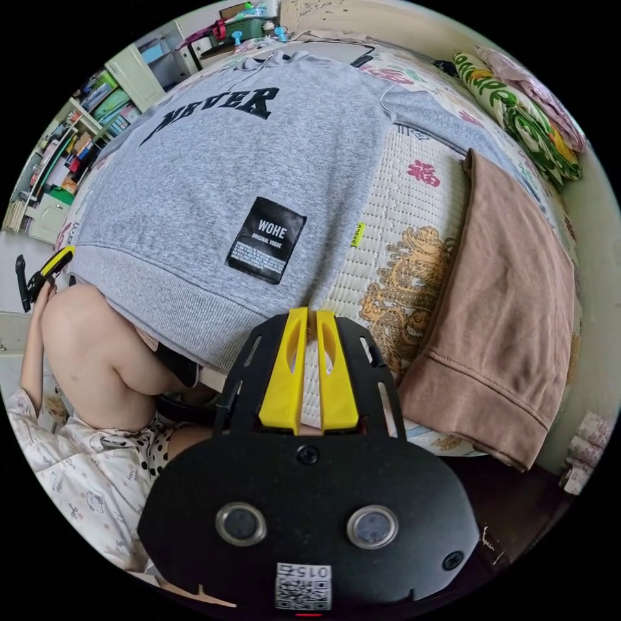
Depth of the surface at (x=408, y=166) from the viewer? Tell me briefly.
Around 11 inches.
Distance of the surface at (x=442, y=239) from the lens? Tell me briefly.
The surface at (x=442, y=239) sits about 11 inches away.
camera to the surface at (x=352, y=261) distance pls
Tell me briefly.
11 inches.
